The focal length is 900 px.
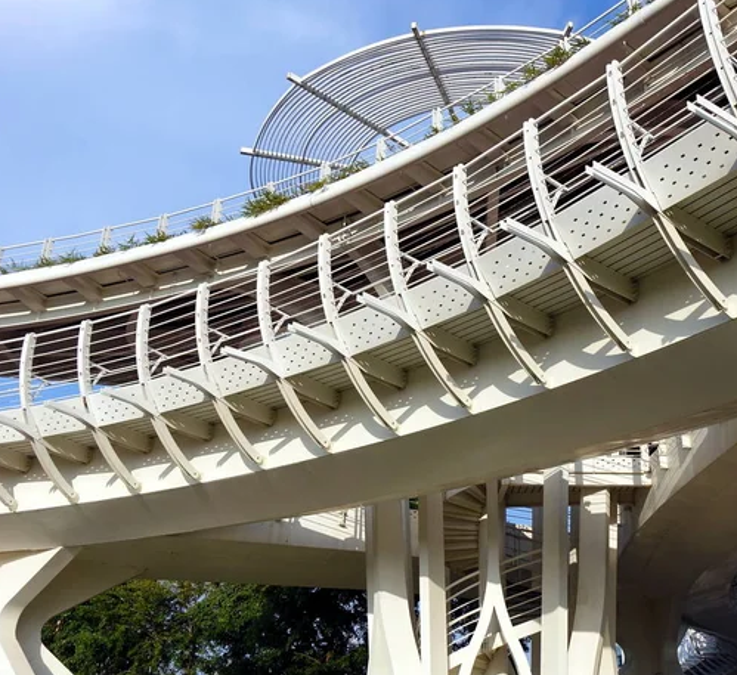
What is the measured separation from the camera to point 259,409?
17.3 meters

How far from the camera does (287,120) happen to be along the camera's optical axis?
77.1ft

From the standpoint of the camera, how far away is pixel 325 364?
1517cm

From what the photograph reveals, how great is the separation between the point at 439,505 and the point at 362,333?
708 centimetres

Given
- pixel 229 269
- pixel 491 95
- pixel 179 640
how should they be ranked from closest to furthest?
1. pixel 491 95
2. pixel 229 269
3. pixel 179 640

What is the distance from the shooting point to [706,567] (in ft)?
87.8

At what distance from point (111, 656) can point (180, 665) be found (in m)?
3.03

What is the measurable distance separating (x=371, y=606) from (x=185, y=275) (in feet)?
30.4

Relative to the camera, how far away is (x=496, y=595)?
20.1 meters

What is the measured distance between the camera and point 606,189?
11.7 meters

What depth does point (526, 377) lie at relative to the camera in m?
13.8

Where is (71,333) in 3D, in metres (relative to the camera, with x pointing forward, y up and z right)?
(25.36, 0.13, -8.27)

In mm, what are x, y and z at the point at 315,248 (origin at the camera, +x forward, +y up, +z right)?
(20439, 2009, -1202)

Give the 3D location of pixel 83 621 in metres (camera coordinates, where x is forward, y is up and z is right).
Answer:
(39.30, -12.21, -12.27)

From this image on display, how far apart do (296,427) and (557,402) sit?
220 inches

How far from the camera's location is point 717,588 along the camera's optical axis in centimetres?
3089

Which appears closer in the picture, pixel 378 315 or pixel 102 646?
pixel 378 315

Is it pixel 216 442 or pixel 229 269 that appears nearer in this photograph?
pixel 216 442

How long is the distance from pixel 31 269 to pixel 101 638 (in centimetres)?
1980

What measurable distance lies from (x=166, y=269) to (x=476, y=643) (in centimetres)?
1168

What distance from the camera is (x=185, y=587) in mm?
41003

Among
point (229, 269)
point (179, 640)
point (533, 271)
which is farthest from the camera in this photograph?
point (179, 640)

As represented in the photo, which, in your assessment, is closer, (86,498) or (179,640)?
(86,498)
